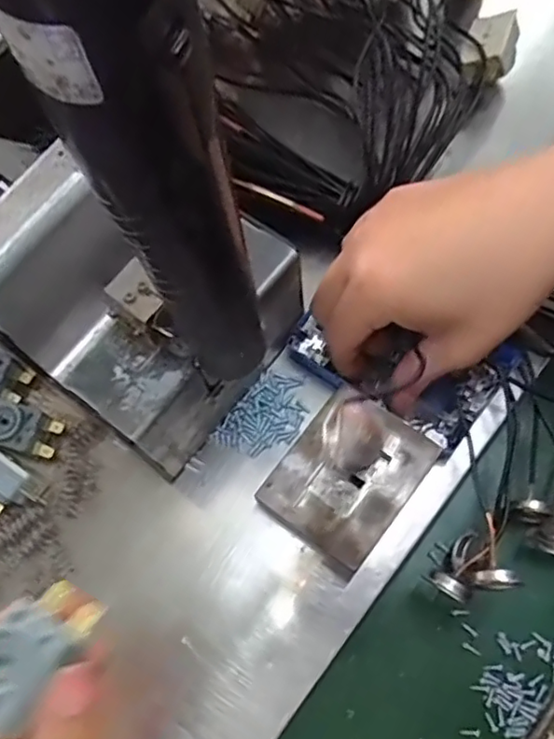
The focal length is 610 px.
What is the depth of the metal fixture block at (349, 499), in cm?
32.7
